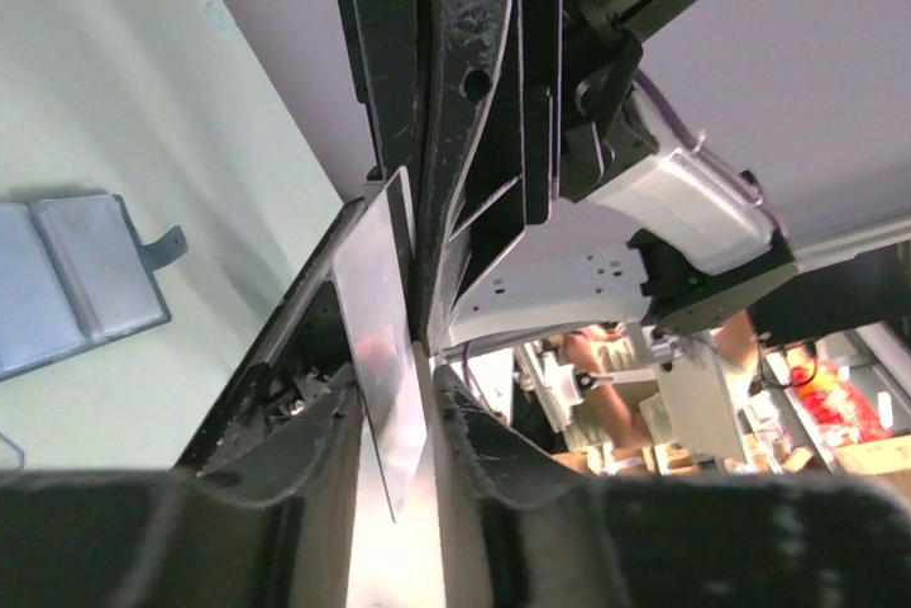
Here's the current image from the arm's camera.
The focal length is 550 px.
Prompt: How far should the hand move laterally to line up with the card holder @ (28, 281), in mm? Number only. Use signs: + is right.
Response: -222

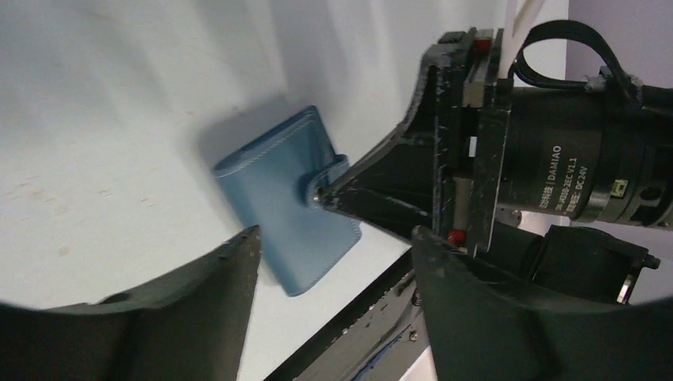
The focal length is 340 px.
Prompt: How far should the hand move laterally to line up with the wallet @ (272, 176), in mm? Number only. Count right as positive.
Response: -37

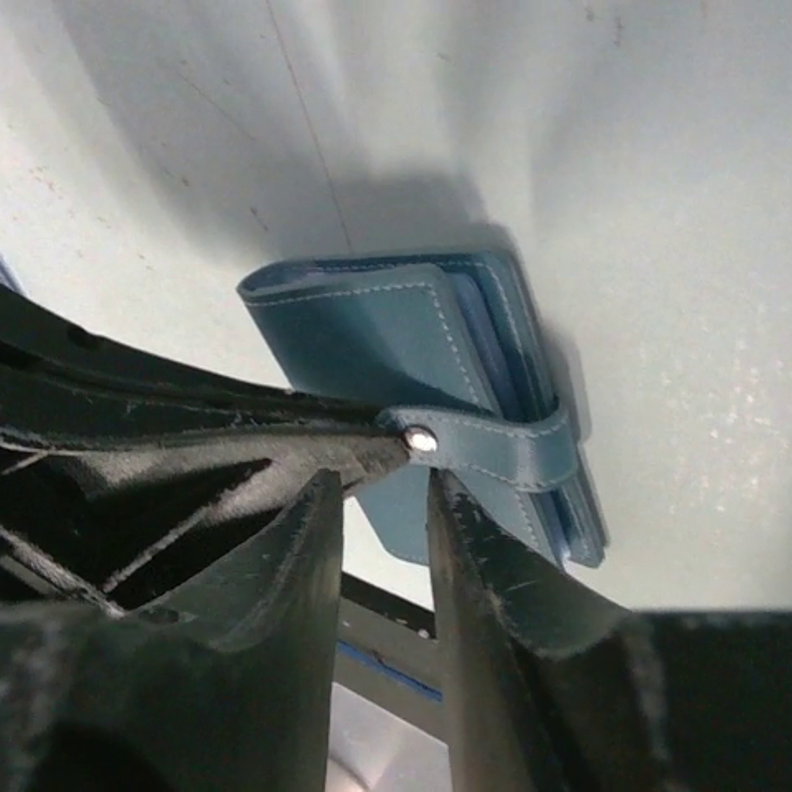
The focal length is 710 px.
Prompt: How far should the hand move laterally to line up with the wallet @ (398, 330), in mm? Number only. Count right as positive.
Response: 3

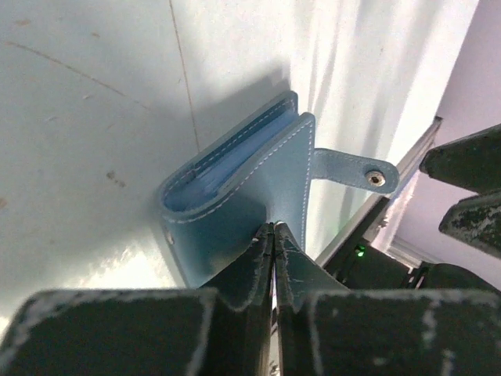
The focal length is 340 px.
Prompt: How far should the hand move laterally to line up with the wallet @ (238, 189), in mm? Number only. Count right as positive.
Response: -12

